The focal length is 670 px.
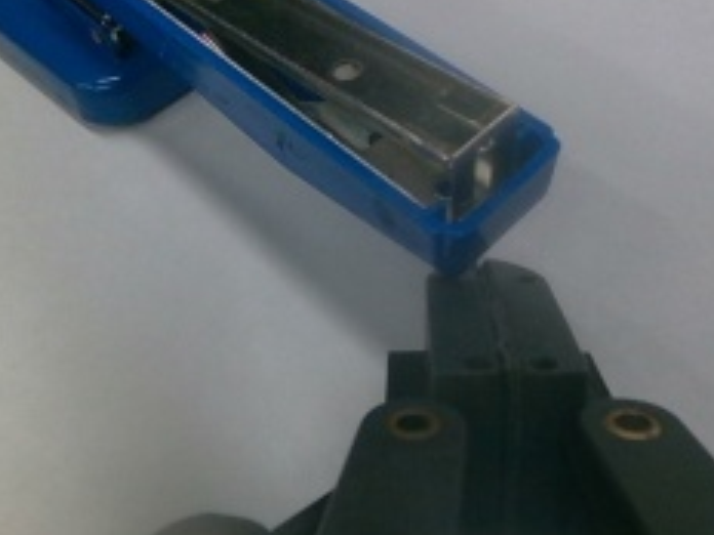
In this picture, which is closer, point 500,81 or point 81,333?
point 81,333

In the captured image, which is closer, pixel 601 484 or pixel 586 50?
pixel 601 484

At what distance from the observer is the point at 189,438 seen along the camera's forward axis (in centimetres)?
11.1

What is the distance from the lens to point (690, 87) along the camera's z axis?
0.462ft

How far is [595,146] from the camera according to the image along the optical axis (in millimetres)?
135

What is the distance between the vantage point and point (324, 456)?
0.351ft

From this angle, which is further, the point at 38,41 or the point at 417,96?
the point at 38,41

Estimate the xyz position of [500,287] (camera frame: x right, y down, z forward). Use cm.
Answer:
(2.0, 0.3, 9.3)

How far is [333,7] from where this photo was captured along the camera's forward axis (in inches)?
4.27

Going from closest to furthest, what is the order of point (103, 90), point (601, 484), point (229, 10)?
point (601, 484) → point (229, 10) → point (103, 90)

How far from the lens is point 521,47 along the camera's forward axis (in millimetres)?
150

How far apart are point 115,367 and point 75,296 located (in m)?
0.02

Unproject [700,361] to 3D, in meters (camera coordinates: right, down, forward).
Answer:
(0.059, 0.016, 0.109)

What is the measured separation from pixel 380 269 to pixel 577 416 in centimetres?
5.9

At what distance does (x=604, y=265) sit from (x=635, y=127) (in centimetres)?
3.6

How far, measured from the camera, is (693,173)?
129 mm

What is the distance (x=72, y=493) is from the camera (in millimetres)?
108

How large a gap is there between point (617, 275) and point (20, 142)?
12.4 centimetres

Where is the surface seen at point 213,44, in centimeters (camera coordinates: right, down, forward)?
(-2.3, -3.6, 11.2)

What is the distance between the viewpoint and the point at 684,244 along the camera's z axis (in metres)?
0.12

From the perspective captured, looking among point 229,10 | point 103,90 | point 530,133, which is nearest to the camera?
point 530,133

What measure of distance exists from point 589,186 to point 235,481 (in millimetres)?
85

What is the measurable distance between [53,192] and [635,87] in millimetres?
124
